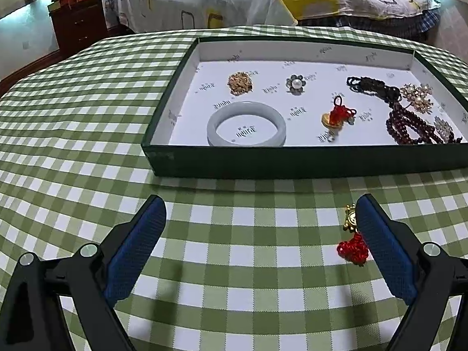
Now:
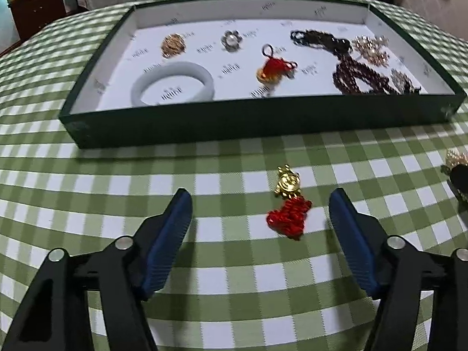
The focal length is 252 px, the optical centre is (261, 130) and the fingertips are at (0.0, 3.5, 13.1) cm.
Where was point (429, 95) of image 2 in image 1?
out of view
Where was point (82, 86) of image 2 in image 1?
[159, 117]
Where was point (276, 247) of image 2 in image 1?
[344, 271]
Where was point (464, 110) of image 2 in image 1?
out of view
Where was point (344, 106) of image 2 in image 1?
[398, 155]
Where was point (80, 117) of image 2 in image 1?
[165, 149]
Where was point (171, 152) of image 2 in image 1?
[250, 187]
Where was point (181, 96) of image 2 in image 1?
[255, 136]
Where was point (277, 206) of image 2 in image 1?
[347, 238]
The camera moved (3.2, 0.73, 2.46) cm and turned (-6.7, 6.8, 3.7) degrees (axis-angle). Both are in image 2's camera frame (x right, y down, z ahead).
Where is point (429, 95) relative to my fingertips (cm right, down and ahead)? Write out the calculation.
In image 1: out of view, so can't triangulate
Estimated depth ≈ 16.0 cm
Right of the camera ≈ 13.0 cm
Down from the camera ≈ -2.7 cm
From the fingertips = (right, down, depth) − fingertips = (13.0, -2.7, 16.0) − (0.0, 3.5, 13.1) = (13.0, -6.2, 2.9) cm
Would closing now pinch that exact spot? no
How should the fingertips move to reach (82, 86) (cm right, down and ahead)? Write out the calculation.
In image 1: (159, 117)
Lens distortion: too large to triangulate
Estimated depth ≈ 15.7 cm
Right of the camera ≈ -14.0 cm
Down from the camera ≈ -3.4 cm
From the fingertips = (right, down, depth) − fingertips = (-14.0, -3.4, 15.7) − (0.0, 3.5, 13.1) = (-14.0, -6.9, 2.6) cm
Would closing now pinch that exact spot? no
